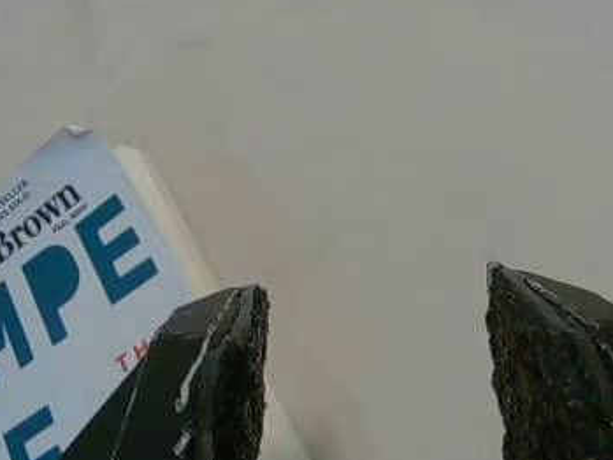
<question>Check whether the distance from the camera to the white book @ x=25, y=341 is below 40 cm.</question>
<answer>Yes</answer>
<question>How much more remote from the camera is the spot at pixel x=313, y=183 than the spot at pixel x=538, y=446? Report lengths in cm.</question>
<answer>23</answer>
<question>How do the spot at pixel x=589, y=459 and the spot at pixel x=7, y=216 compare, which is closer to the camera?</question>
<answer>spot at pixel x=589, y=459</answer>
